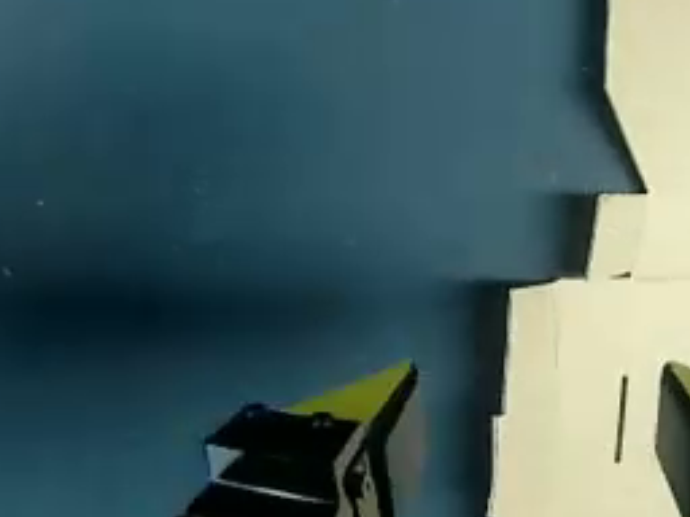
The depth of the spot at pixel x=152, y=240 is 187 mm.
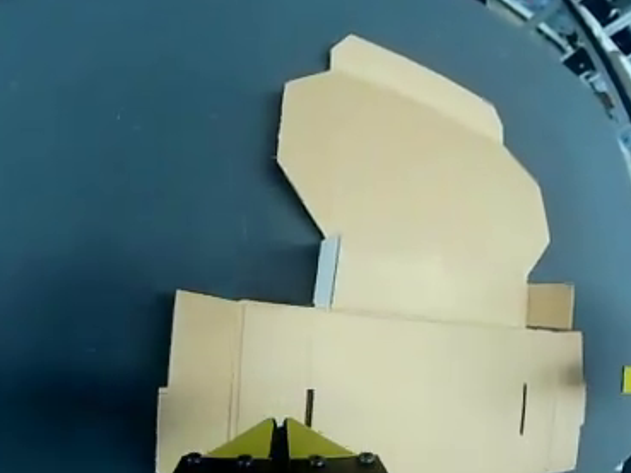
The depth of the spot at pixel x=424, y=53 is 318 mm.
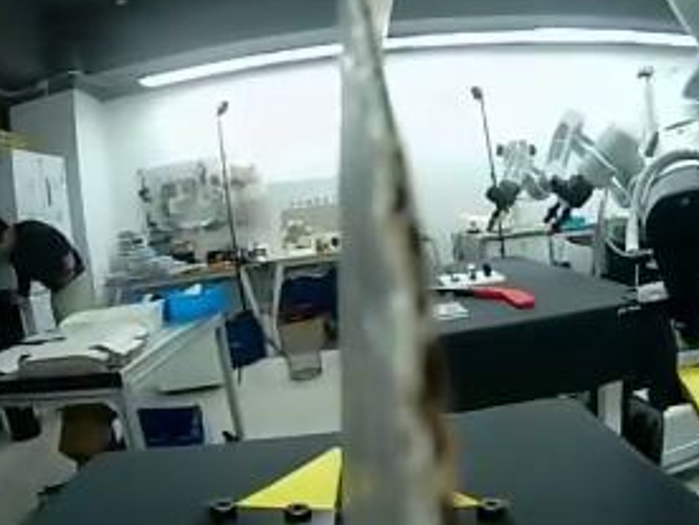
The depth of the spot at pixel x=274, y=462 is 626 mm.
